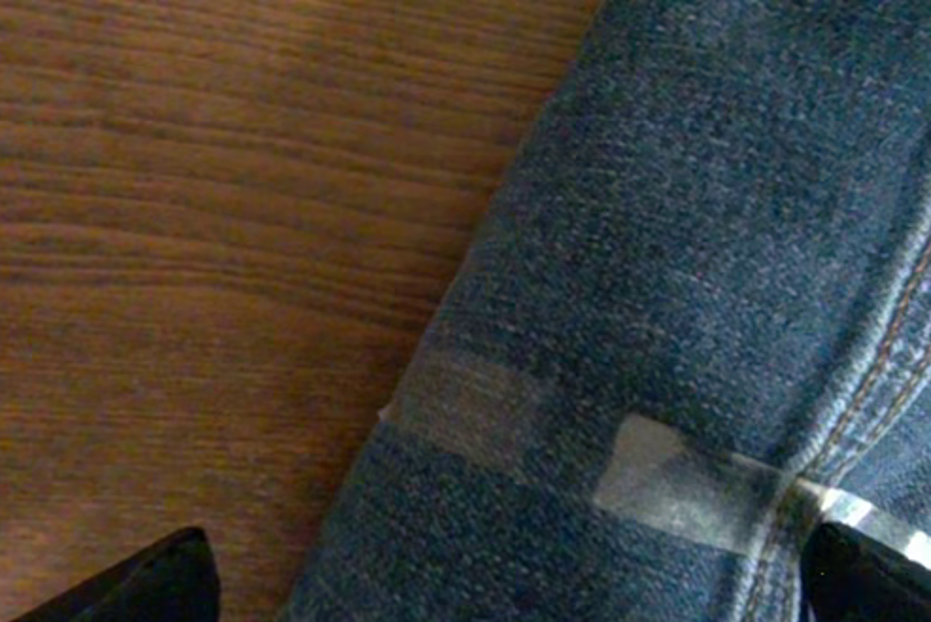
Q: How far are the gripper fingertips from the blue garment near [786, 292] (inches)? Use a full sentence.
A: The gap from the gripper tips to the blue garment is around 2.5 inches.
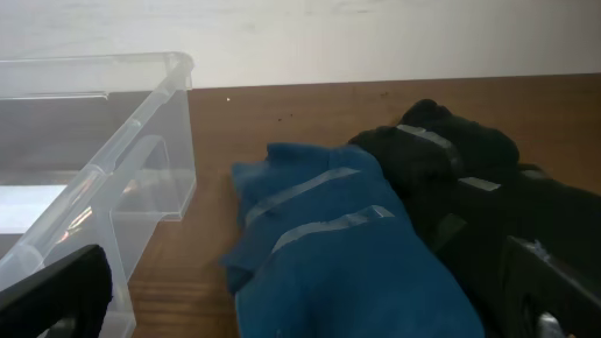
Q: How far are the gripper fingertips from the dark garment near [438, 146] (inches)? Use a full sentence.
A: The gap from the gripper tips to the dark garment near [438, 146] is around 11.7 inches.
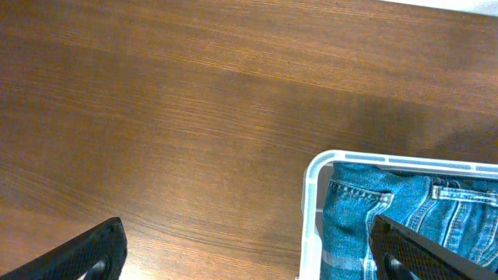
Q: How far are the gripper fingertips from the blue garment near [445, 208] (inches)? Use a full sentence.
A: The gap from the gripper tips to the blue garment is around 10.6 inches.
